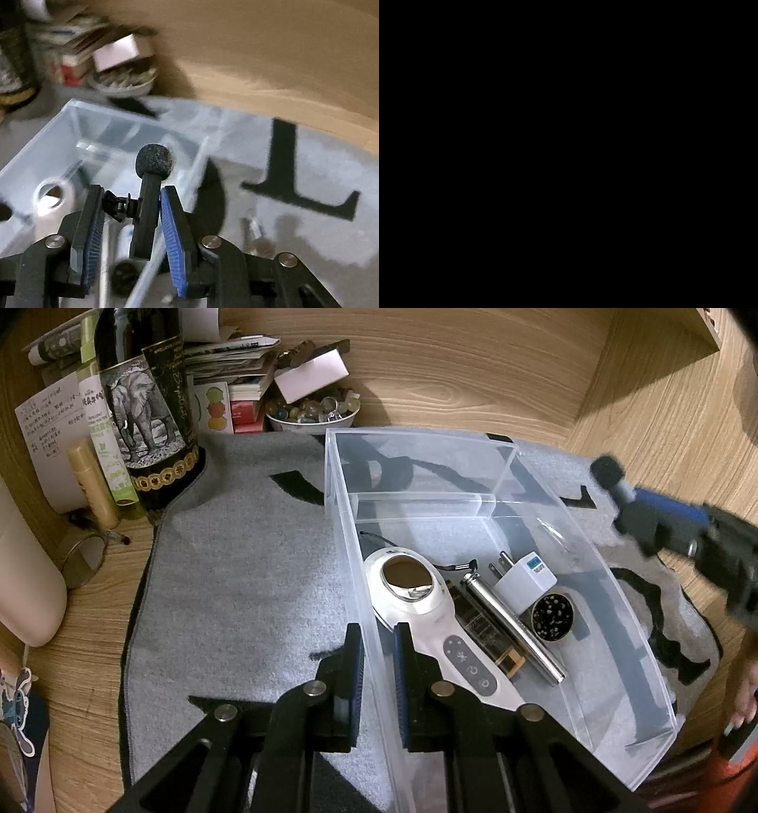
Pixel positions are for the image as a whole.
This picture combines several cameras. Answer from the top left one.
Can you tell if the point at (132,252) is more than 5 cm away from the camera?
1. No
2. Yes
2
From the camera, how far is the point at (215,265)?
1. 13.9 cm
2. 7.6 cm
2
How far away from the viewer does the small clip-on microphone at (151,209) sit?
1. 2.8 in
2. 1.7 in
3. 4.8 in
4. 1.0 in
3
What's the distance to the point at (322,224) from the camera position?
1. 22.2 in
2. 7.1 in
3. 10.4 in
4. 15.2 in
3
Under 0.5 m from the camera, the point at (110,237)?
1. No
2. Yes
2
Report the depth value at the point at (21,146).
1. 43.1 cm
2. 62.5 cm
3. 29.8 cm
3
